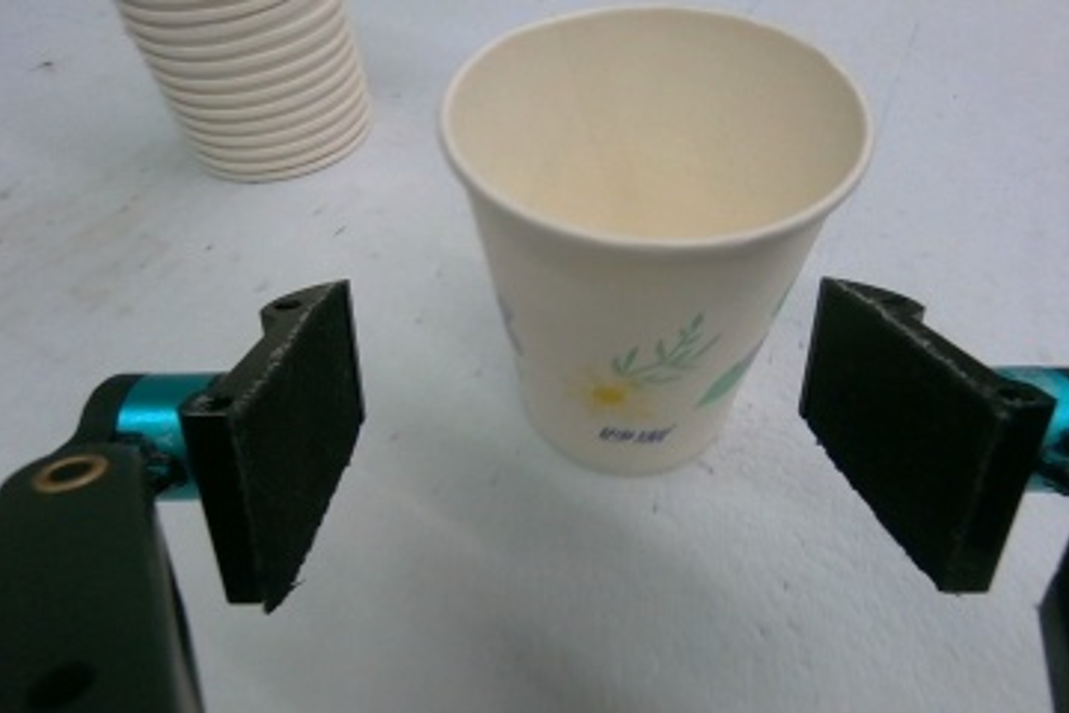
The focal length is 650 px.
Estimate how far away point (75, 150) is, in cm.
26.2
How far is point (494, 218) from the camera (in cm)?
10.3
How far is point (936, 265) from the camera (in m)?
0.191
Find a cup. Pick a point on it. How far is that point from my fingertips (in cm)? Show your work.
Where the fingertips would meet: at (582, 393), depth ≈ 11.2 cm
Cup: at (654, 129), depth ≈ 14.1 cm
Forward = object depth − fingertip depth = 14.1 − 11.2 = 2.9 cm
Right of the fingertips ≈ 1.8 cm
Down from the fingertips ≈ -5.6 cm
Total distance = √(forward² + right² + down²) = √(2.9² + 1.8² + (-5.6)²) = 6.6 cm
